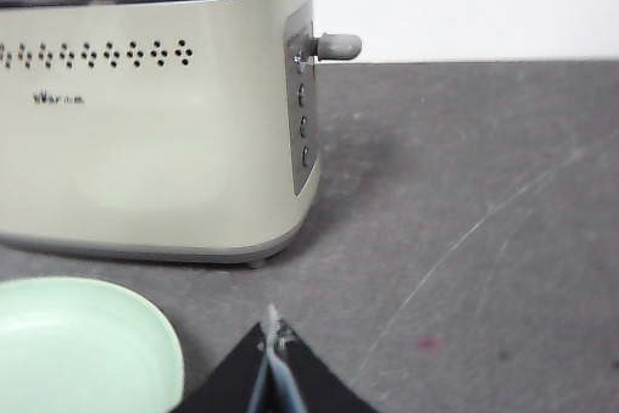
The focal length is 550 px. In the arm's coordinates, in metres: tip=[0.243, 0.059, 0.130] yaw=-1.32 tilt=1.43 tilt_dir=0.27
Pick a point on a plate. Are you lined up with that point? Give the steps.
Plate: at (18, 360)
Where the gripper would land if lowered straight down: below the picture
Gap right in the picture: about -0.150 m
Gap up in the picture: about 0.128 m
Picture right, in the arm's axes = (cos(yaw), sin(yaw)) = (cos(-1.32), sin(-1.32)) = (0.248, -0.969)
Picture up, in the arm's axes = (-sin(yaw), cos(yaw)) = (0.969, 0.248)
Move = gap right * picture right + gap up * picture up = -0.150 * (0.248, -0.969) + 0.128 * (0.969, 0.248) = (0.087, 0.177) m
Goal = tip + move = (0.243, 0.059) + (0.087, 0.177) = (0.330, 0.236) m
Distance to move = sqrt(0.087^2 + 0.177^2) = 0.197 m
Lined up (within 0.02 m)? 0.197 >= 0.02, so no
